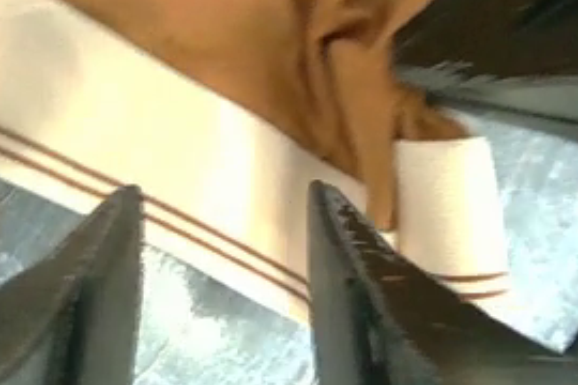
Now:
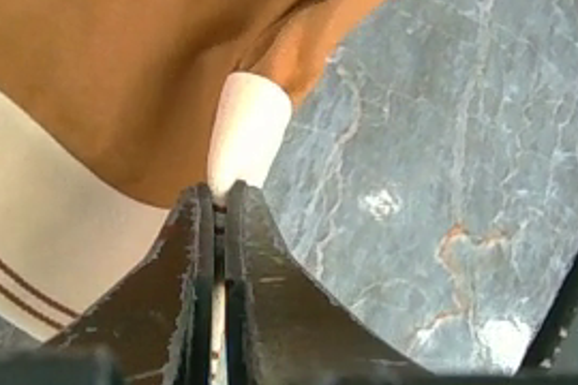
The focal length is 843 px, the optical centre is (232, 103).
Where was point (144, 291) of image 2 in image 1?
on the gripper
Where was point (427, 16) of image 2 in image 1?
hidden
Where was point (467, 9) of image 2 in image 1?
hidden
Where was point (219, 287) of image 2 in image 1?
on the gripper
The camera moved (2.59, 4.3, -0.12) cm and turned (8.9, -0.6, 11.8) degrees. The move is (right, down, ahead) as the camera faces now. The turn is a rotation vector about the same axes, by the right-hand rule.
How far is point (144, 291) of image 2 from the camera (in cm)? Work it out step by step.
Match in image 1: it moves with the camera, so can't triangulate
Depth ≈ 9.7 cm
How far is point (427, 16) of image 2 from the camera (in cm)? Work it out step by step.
Match in image 1: hidden, so can't triangulate
Depth ≈ 25.3 cm
